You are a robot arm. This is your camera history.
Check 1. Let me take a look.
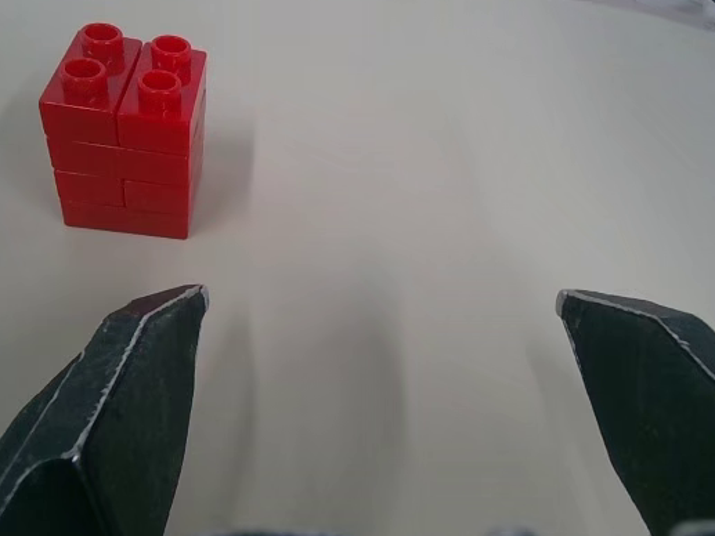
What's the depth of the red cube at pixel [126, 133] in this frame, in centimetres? Maybe 11.9 centimetres.
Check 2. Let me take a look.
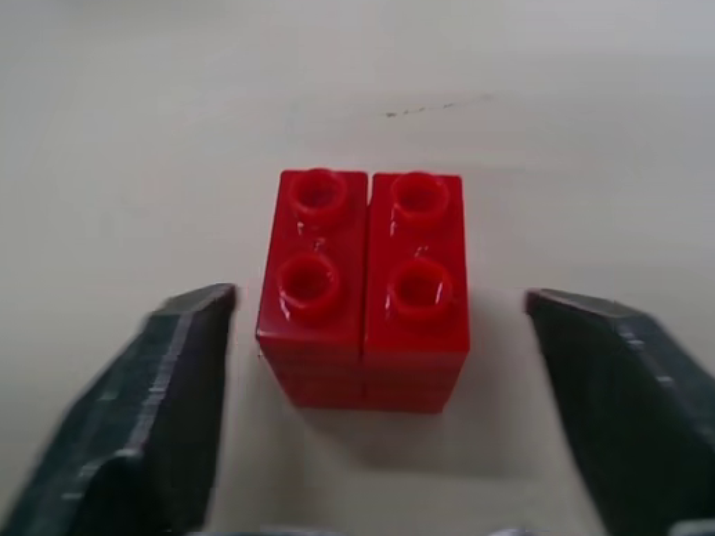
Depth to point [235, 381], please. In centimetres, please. 11.0 centimetres.
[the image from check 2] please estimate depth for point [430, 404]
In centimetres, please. Depth: 10.3 centimetres.
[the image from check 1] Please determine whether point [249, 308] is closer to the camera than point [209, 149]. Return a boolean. true
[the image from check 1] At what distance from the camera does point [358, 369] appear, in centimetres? Somewhere near 12.8 centimetres.
